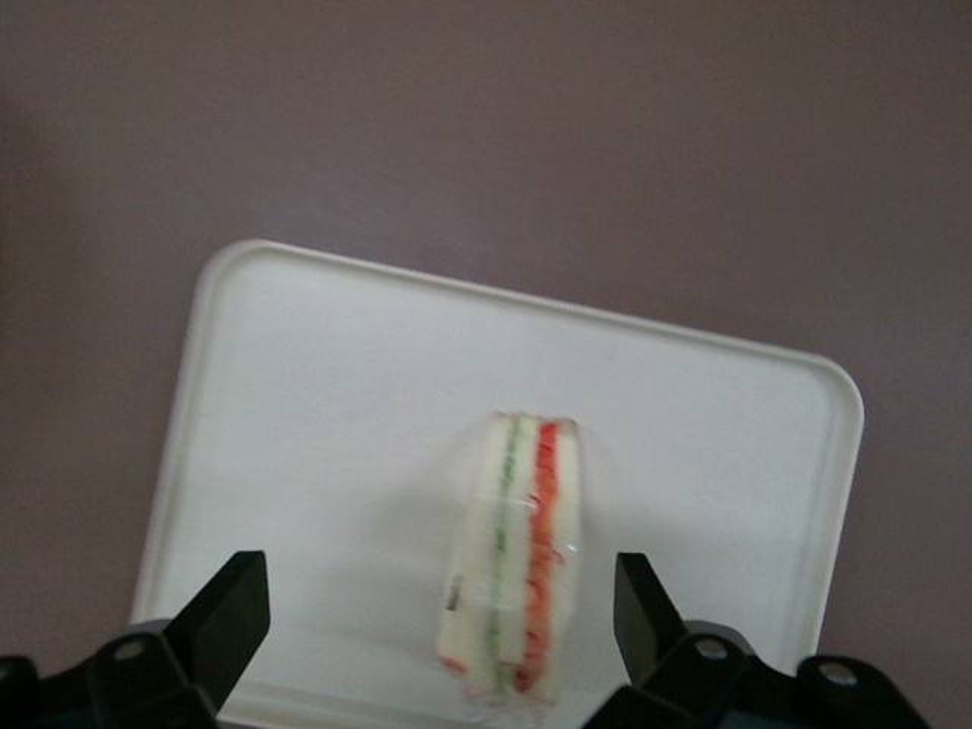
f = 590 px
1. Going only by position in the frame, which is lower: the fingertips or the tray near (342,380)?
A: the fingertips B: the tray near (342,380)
A
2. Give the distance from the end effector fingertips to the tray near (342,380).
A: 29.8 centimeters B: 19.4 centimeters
B
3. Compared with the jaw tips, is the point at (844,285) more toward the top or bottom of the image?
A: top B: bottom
A
